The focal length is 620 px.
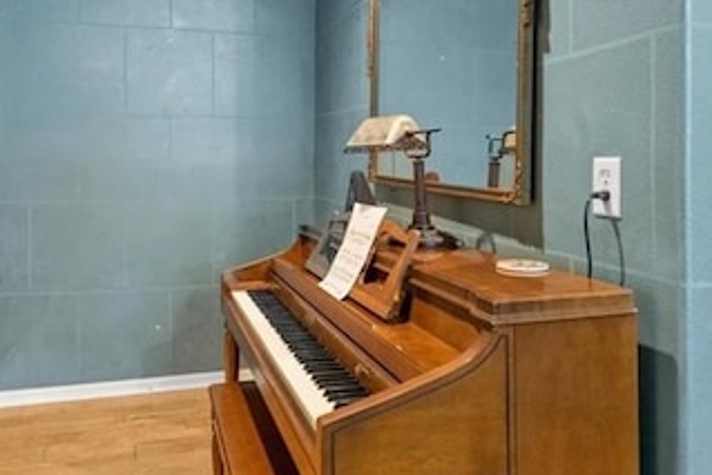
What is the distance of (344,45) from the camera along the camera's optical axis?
2893 mm

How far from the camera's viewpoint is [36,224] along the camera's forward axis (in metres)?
3.05

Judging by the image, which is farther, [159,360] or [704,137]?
[159,360]

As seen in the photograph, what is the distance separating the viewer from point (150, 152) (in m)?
3.18

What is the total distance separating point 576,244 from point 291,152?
7.34 ft

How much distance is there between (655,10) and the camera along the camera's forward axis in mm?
1172

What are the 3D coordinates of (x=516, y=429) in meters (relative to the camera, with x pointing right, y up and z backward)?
(0.28, -0.33, -1.17)

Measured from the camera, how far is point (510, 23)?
155 centimetres

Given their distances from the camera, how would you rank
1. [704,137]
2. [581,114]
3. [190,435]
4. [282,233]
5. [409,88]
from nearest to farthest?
[704,137]
[581,114]
[409,88]
[190,435]
[282,233]

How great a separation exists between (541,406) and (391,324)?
15.9 inches

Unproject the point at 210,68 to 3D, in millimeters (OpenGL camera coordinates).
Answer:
(-790, 922, -3202)

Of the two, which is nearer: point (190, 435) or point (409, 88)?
point (409, 88)

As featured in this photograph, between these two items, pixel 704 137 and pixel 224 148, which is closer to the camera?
pixel 704 137

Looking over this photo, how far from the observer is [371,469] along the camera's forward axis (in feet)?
3.62

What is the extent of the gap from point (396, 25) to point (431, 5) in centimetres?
32

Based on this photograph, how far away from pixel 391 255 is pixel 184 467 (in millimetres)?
1469

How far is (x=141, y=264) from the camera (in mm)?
3230

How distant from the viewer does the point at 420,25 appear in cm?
206

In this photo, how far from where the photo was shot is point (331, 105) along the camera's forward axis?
3.13 metres

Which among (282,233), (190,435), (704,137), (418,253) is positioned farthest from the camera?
(282,233)

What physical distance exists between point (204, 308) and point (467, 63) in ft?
7.02

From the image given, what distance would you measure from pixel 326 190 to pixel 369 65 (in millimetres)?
901

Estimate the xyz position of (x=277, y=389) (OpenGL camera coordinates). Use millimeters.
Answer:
(-181, -334, -1437)
